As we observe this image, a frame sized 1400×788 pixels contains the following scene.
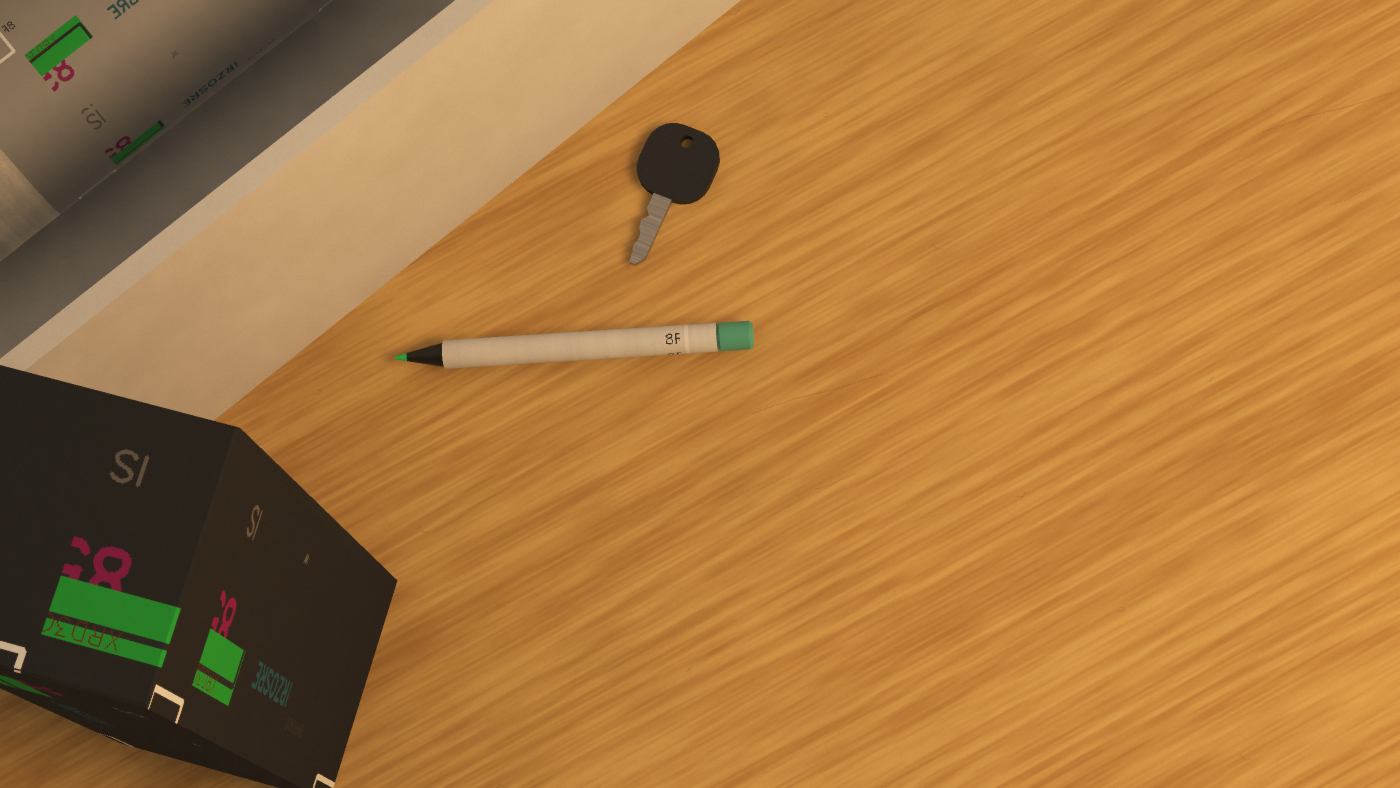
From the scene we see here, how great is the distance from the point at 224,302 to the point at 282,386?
2.77 inches

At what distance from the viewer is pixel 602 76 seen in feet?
2.82

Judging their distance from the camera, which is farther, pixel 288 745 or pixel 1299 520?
pixel 1299 520

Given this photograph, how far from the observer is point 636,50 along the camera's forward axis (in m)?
0.86

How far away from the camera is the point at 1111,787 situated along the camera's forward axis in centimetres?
81.6

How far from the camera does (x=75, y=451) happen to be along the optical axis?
66.5 centimetres

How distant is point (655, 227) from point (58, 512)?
0.26 m

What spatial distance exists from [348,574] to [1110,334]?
239 millimetres

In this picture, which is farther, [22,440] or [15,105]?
[15,105]

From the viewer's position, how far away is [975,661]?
0.83m

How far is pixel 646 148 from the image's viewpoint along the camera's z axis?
2.869 ft

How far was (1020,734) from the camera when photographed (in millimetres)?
822

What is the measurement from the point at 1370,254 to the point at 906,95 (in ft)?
0.49

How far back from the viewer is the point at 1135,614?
82.8 centimetres

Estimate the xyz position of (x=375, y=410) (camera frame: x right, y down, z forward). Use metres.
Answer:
(-0.099, 0.005, 0.865)

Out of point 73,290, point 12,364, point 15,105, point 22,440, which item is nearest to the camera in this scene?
point 22,440

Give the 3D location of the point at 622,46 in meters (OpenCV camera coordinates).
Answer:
(-0.023, -0.105, 0.852)
